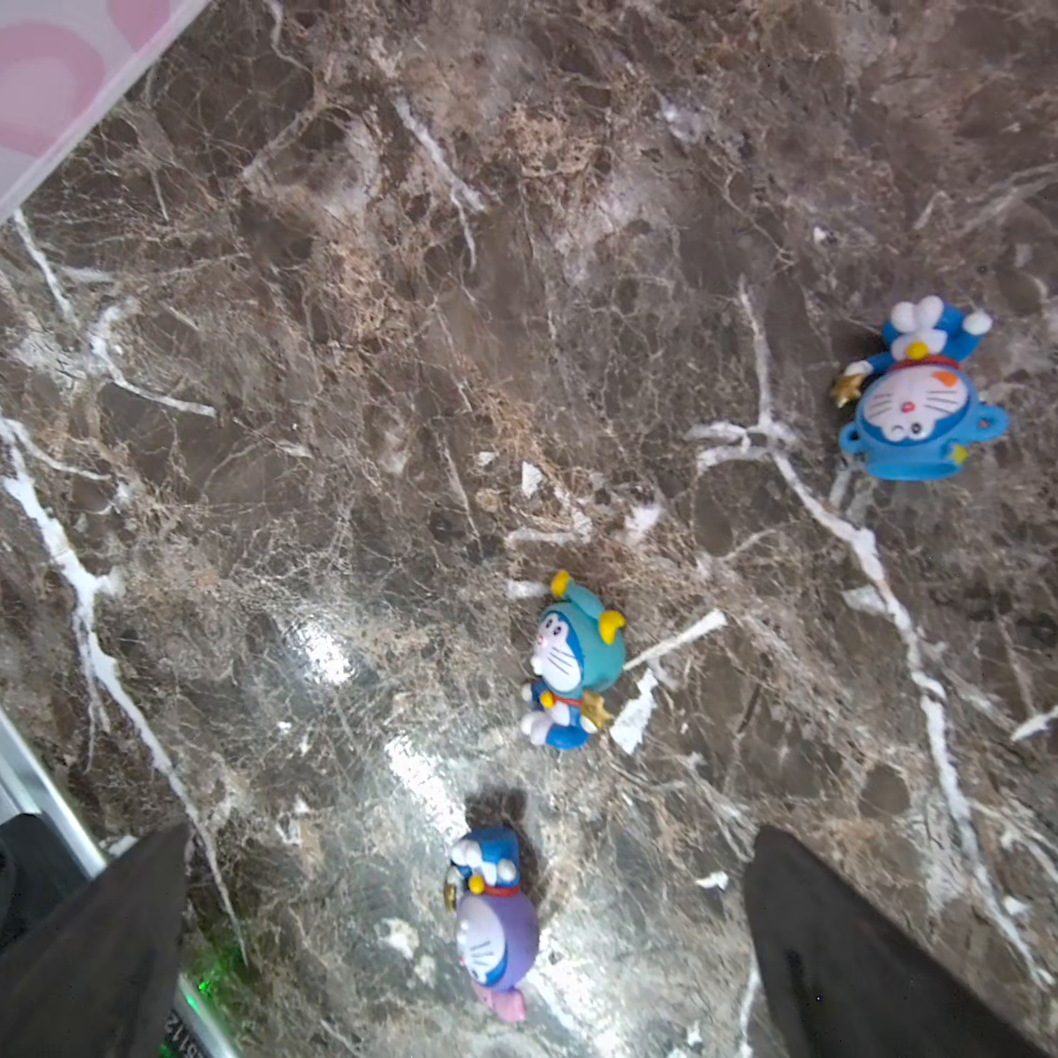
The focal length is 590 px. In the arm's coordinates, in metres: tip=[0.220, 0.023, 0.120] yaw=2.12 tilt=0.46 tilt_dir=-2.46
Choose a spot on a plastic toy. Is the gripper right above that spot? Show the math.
Plastic toy: pixel (577, 663)
Where the gripper would land: (487, 673)
Error right in the image ≈ 0.028 m
Error up in the image ≈ 0.011 m
Image right, in the arm's axes = (cos(yaw), sin(yaw)) = (cos(2.12), sin(2.12)) = (-0.522, 0.853)
Image up, in the arm's axes = (-sin(yaw), cos(yaw)) = (-0.853, -0.522)
Move = error right · image right + error up · image up = 0.028 · (-0.522, 0.853) + 0.011 · (-0.853, -0.522) = (-0.024, 0.018) m
Target = tip + move = (0.220, 0.023) + (-0.024, 0.018) = (0.196, 0.041) m
Distance to move = √((-0.024)² + 0.018²) = 0.030 m
Lined up (within 0.02 m)? 0.030 ≥ 0.02, so no
